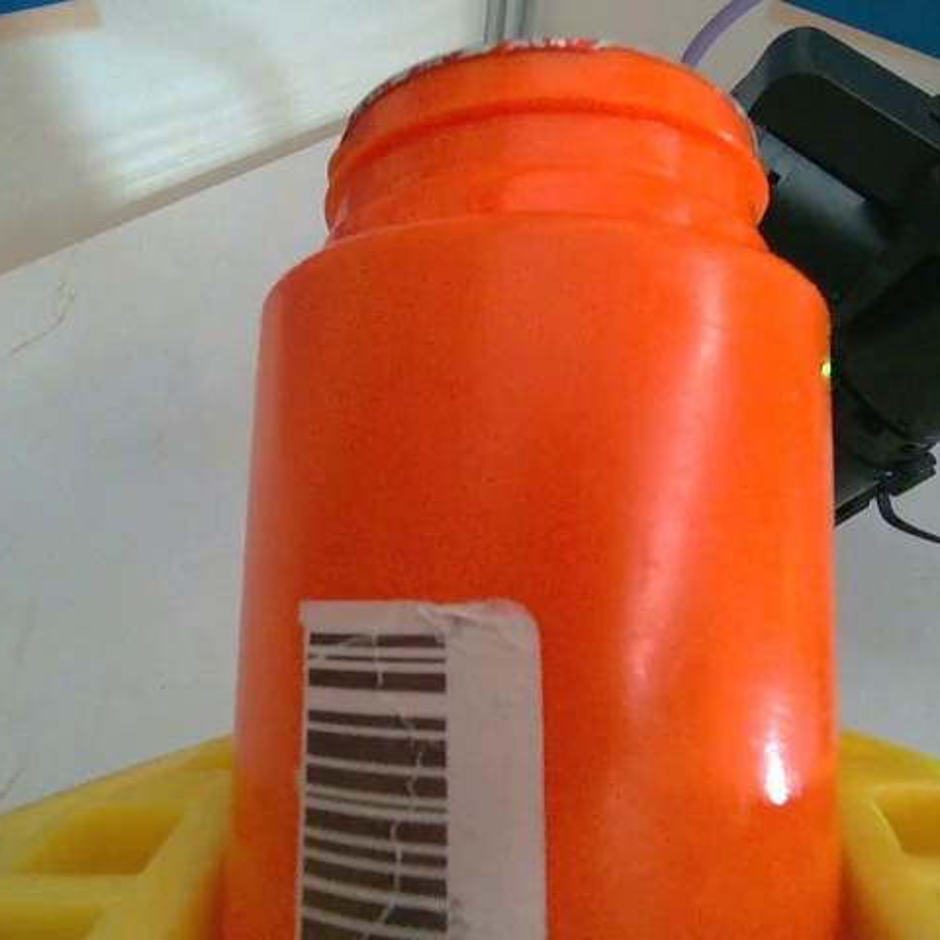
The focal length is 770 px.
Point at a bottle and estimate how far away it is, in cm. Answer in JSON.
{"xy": [533, 492], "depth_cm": 5.4}
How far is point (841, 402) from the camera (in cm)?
25.3
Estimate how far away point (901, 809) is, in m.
0.067
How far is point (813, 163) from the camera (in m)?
0.204
